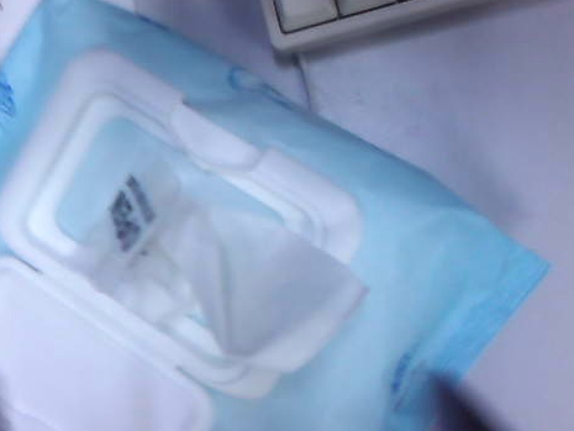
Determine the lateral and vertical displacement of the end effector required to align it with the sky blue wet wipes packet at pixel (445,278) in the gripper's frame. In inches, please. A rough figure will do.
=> You'd move 3 inches right and 2 inches down.
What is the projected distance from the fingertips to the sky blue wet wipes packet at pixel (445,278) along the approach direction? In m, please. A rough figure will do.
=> 0.08 metres ahead.
